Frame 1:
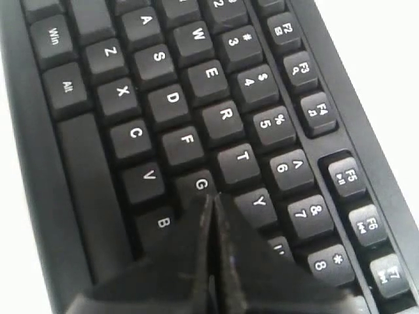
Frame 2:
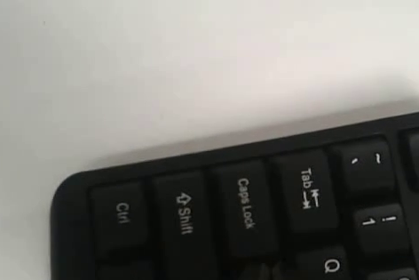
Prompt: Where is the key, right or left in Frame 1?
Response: left

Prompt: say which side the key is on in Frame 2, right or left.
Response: right

